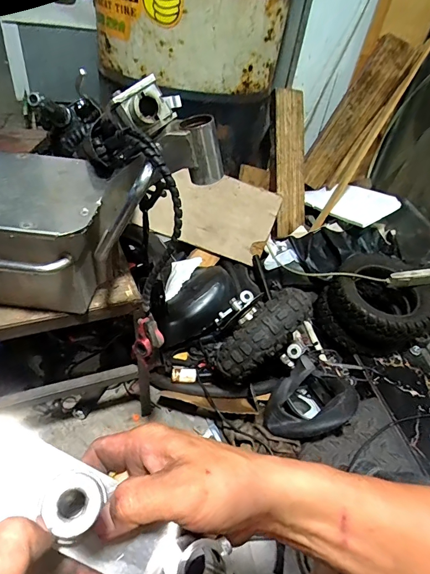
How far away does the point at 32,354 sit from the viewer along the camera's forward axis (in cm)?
96.3

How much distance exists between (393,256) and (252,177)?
487mm

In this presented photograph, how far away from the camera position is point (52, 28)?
1381 mm

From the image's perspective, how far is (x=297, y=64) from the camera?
1232 millimetres

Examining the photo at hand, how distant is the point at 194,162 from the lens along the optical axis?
1.662 ft

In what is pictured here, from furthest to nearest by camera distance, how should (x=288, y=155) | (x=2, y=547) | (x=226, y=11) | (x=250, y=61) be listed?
(x=288, y=155) → (x=250, y=61) → (x=226, y=11) → (x=2, y=547)

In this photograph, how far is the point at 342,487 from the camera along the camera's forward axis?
26.0 centimetres

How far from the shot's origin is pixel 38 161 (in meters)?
0.64

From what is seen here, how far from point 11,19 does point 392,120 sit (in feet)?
4.56

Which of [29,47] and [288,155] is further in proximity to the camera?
[29,47]

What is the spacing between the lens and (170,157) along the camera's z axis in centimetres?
50.3

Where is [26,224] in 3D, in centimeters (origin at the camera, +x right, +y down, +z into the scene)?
(-24.7, -8.3, 49.8)

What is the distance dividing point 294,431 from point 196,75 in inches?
36.86

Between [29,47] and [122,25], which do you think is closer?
[122,25]

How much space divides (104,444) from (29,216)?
1.186 feet

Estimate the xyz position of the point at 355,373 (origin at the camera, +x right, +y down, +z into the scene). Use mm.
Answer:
(379, 235, 1026)

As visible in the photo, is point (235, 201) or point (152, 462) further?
point (235, 201)

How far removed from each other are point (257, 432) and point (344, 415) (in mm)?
196

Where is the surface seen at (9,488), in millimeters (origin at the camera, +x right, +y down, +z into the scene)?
(-137, 134, 251)

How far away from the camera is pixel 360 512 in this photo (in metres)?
0.25

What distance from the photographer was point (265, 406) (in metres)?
0.93

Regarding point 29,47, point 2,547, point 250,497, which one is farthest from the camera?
point 29,47

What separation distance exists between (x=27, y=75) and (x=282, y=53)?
981 millimetres
